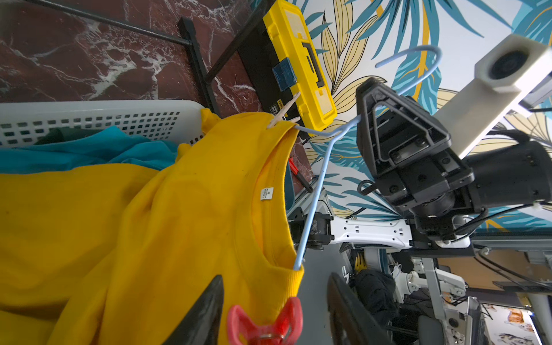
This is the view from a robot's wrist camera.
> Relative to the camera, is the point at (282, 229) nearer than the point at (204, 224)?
Yes
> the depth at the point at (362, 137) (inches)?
~7.1 inches
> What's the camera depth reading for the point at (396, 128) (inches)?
~7.1 inches
